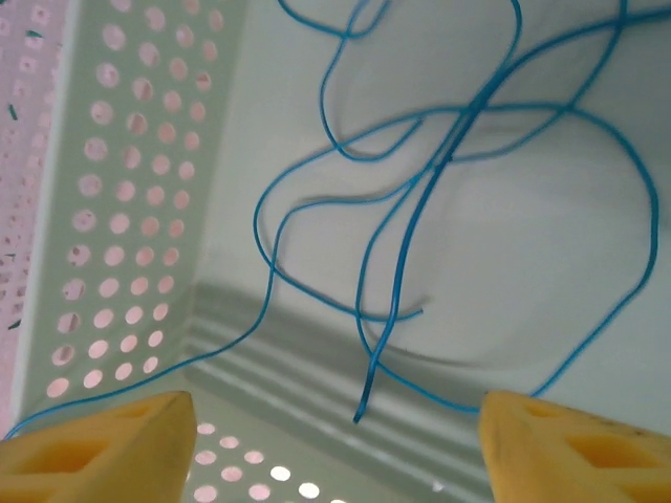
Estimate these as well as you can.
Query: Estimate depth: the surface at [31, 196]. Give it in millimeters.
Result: 292 millimeters
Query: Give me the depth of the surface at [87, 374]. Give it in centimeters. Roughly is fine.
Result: 18 centimeters
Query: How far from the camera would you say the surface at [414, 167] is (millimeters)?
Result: 173 millimeters
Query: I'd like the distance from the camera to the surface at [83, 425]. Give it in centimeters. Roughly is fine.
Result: 7 centimeters
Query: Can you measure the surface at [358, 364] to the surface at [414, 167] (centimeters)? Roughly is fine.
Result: 9 centimeters
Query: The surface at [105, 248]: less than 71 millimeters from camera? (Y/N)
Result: N
